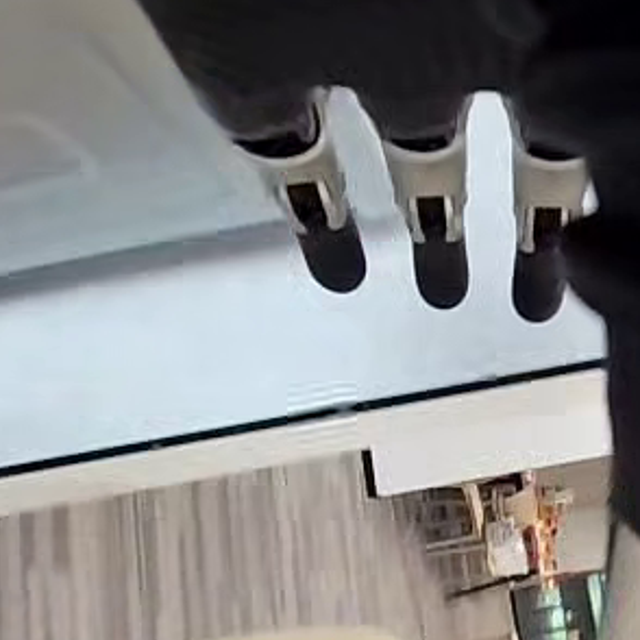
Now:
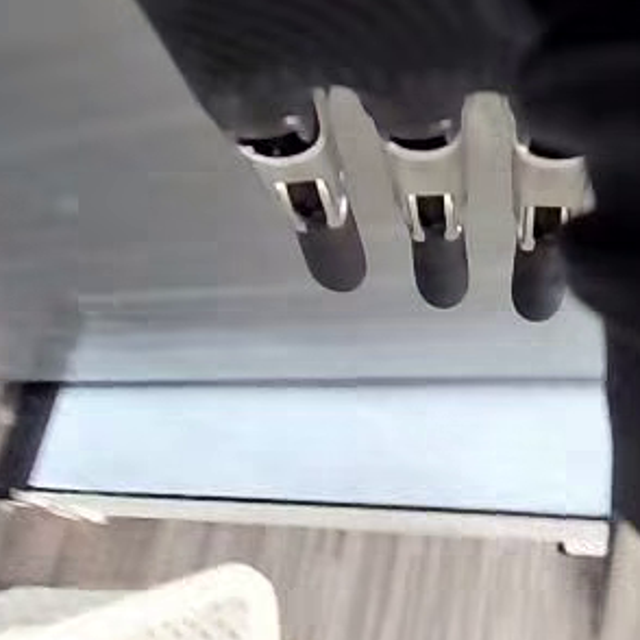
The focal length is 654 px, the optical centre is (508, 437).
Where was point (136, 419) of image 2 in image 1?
out of view
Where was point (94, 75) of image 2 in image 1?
out of view
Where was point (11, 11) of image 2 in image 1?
out of view
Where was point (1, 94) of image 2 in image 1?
out of view
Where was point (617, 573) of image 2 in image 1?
on the gripper
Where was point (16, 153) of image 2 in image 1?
out of view
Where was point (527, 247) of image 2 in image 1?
on the gripper
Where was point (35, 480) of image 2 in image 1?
out of view
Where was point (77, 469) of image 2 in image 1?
out of view
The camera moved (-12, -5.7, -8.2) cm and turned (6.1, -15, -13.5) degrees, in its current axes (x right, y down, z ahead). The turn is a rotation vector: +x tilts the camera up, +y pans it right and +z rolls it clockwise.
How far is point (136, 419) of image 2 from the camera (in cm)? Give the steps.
In image 1: out of view, so can't triangulate
Depth by eye ≈ 69.6 cm
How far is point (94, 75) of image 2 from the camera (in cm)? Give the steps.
In image 1: out of view, so can't triangulate
Depth by eye ≈ 23.6 cm
